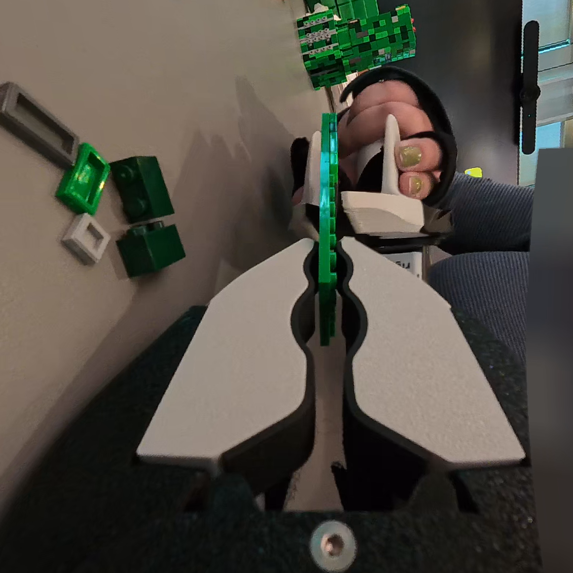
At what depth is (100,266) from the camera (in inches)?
3.78

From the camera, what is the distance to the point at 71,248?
0.290 feet

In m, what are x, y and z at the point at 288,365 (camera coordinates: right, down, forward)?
(0.001, 0.015, 0.081)

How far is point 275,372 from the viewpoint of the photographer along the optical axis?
0.080 m

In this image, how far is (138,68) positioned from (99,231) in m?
0.064

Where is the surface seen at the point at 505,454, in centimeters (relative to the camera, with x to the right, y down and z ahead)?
(3.6, 2.7, 6.2)

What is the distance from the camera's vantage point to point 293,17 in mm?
491

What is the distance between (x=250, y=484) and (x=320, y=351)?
0.728ft

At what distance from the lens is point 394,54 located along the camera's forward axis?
497 mm

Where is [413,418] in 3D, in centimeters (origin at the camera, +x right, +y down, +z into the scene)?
(2.3, 2.3, 6.9)

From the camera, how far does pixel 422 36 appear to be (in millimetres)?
2577

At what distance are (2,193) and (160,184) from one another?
0.130 ft

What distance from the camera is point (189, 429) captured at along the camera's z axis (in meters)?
0.071

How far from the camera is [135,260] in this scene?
0.335 ft

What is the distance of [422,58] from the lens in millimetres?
2653
